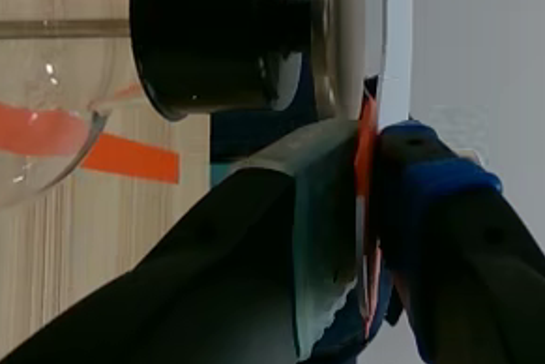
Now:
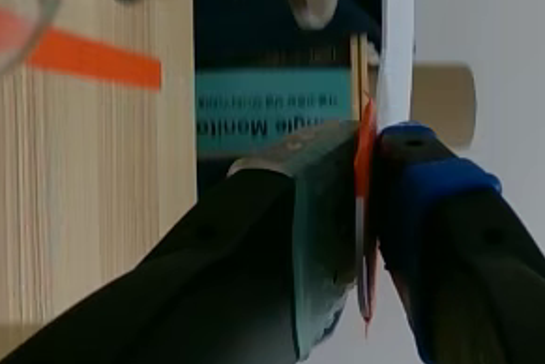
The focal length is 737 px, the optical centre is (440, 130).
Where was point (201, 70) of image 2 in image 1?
[216, 161]
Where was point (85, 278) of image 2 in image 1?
out of view
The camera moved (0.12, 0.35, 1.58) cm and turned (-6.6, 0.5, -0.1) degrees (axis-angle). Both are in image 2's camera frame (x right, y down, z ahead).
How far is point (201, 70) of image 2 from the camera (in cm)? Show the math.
Match in image 1: (216, 161)
Lens distortion: small
With the camera's turn undone = (216, 161) rotated by (6.6, -0.5, 0.1) degrees = (209, 76)
Disparity in x = 209 - 201 = 8 px, too small to triangulate
Estimated depth ~ 56.6 cm
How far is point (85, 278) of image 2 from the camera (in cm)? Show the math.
Match in image 1: out of view, so can't triangulate
Estimated depth ~ 34.9 cm
